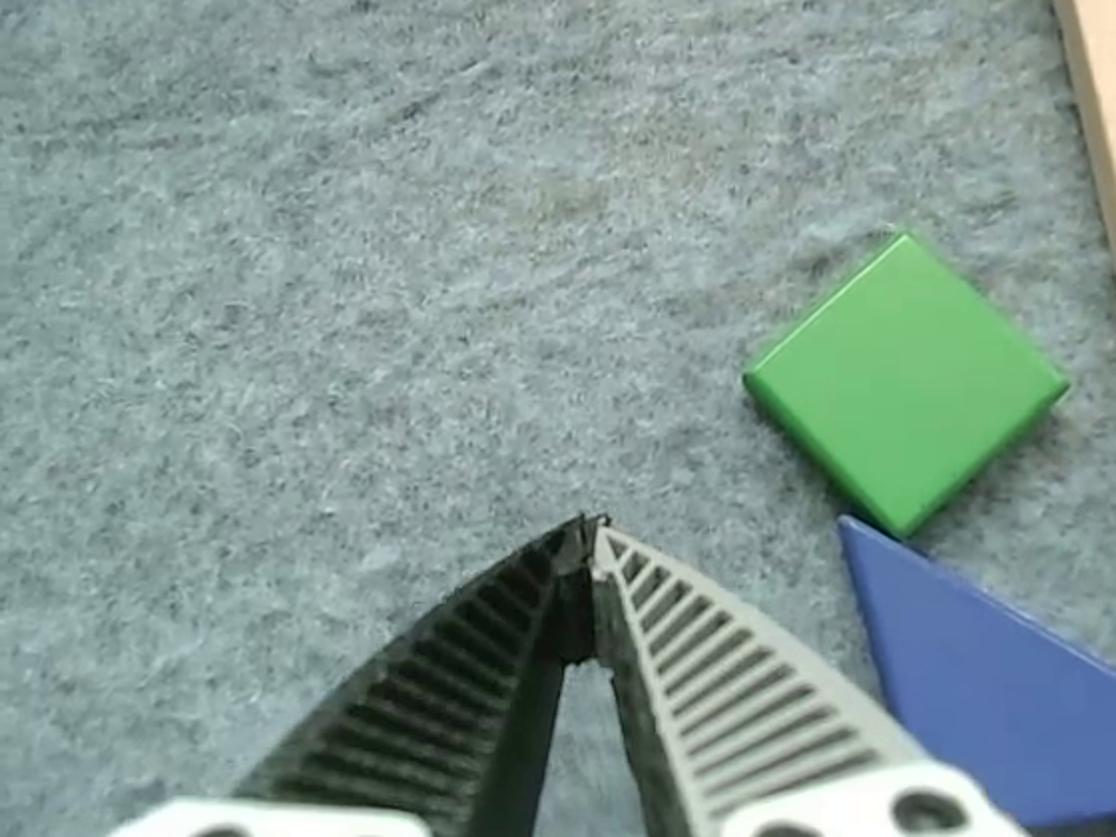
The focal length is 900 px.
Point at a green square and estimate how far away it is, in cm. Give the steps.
Position in the image: (907, 379)
Edge pixels: (817, 464), (989, 304)
Span in pixels = √((989 - 817)² + (464 - 304)²) = 235 px
Real span ≈ 3.6 cm
Depth = focal length · real span / span in pixels = 900 · 3.6 / 235 = 13.8 cm
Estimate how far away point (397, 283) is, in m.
0.165
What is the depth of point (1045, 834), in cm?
12.6
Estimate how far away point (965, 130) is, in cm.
15.3
